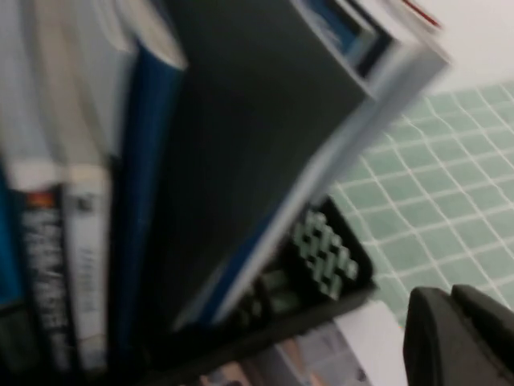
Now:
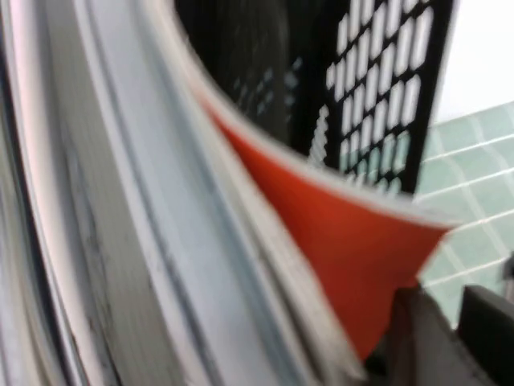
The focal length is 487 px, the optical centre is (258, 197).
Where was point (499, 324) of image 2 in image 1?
on the gripper
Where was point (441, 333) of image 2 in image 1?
on the gripper
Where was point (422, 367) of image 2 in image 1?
on the gripper
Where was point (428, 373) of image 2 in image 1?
on the gripper
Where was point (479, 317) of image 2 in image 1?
on the gripper
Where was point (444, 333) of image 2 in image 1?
on the gripper
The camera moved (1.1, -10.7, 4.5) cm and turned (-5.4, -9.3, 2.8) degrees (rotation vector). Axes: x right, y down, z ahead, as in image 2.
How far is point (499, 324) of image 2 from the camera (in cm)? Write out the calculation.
Match in image 1: it moves with the camera, so can't triangulate
Depth ≈ 9.9 cm
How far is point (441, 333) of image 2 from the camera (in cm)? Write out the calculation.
Match in image 1: it moves with the camera, so can't triangulate
Depth ≈ 9.0 cm
